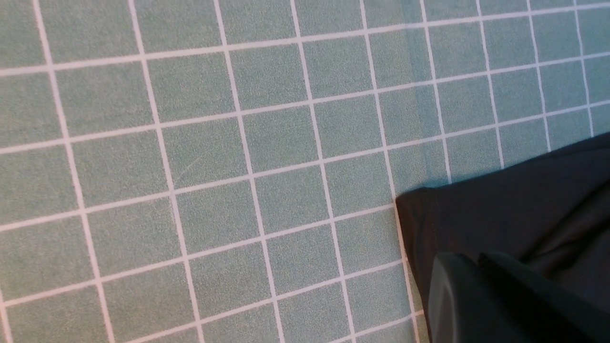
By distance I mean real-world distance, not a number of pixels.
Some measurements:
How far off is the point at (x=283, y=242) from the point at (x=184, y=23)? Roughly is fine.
15 cm
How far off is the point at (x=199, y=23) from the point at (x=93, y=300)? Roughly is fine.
17 cm
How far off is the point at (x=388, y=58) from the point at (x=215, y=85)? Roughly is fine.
12 cm
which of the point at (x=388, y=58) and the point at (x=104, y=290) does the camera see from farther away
the point at (x=388, y=58)
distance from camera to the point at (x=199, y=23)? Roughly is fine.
26 cm
